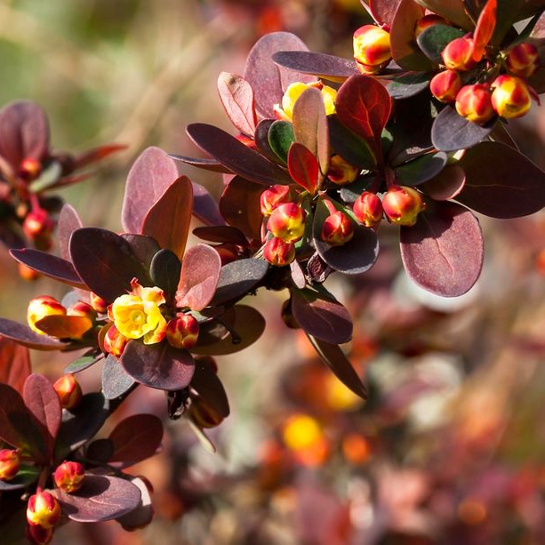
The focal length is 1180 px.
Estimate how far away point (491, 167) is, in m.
0.187
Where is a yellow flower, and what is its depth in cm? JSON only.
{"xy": [140, 314], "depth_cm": 18.2}
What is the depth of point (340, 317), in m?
0.187
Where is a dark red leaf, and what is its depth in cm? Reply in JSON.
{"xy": [236, 155], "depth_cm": 18.4}
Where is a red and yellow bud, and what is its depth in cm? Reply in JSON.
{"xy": [510, 97], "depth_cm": 17.2}
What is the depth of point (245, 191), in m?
0.196
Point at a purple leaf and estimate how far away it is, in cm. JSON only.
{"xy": [444, 249], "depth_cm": 18.4}
